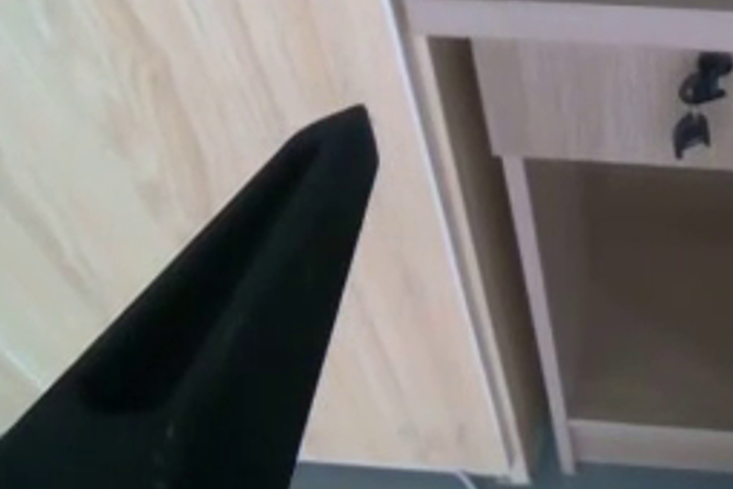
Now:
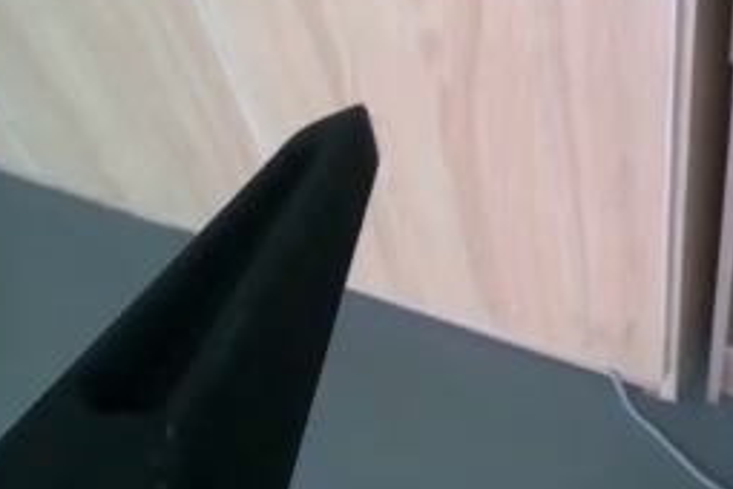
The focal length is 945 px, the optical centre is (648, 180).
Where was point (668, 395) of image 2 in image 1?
[520, 479]
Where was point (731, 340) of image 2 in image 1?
[572, 415]
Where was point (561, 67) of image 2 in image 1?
hidden
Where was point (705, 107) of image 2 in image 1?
[482, 199]
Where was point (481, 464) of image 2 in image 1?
out of view
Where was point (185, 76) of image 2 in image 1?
out of view
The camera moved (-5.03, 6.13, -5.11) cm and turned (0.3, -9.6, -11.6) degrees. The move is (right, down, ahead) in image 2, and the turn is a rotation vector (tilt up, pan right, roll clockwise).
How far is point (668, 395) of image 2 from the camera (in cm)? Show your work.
Match in image 1: (520, 479)
Lens distortion: small
With the camera's turn undone = (520, 479) rotated by (-0.3, 9.6, 11.6) degrees = (621, 465)
Shift in y = 465 - 395 = 70 px
Pixels from centre = 465 - 180 = 285 px
Depth = (focal length * move down - pixels from centre * move ahead) / shift = (945 * 6.13 - 285 * (-5.11)) / 70 = (5792.85 - (-1456.35)) / 70 = 7249.2 / 70 = 103.6 cm
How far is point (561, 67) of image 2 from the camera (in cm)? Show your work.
Match in image 1: hidden, so can't triangulate
Depth by eye: about 69.7 cm
